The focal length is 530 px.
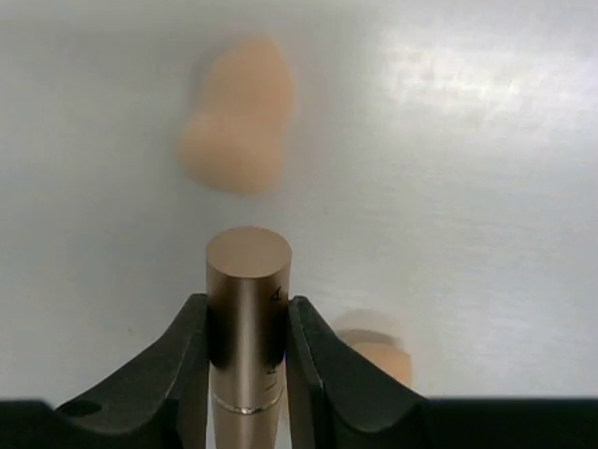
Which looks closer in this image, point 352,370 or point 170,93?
point 352,370

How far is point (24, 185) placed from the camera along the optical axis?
219 millimetres

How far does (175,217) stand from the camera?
0.717ft

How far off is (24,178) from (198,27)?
9.8 cm

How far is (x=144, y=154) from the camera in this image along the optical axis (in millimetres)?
212

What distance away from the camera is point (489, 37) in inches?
7.65

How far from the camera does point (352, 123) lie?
20.5 centimetres

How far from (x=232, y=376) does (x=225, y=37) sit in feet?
0.42

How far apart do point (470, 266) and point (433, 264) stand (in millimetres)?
15

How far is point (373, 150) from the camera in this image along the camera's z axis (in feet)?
0.68

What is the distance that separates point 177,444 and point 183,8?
0.548 ft

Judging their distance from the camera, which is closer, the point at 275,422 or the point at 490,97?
the point at 275,422

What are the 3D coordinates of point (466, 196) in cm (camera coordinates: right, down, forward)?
(6.4, -1.1, 21.0)

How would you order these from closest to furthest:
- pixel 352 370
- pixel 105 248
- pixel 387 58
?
pixel 352 370, pixel 387 58, pixel 105 248

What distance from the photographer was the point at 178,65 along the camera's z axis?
0.20 m

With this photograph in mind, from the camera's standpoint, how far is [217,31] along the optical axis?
0.650 feet

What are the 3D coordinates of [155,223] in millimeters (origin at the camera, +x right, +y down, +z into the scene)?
(-61, -1, 220)

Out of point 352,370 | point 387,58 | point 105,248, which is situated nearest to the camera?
point 352,370

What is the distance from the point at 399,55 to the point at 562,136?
6.7 centimetres

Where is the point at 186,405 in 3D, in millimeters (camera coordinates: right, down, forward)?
(-19, 30, 87)

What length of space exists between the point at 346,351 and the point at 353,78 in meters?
0.13

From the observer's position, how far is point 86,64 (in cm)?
20.4

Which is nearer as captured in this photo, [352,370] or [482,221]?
[352,370]
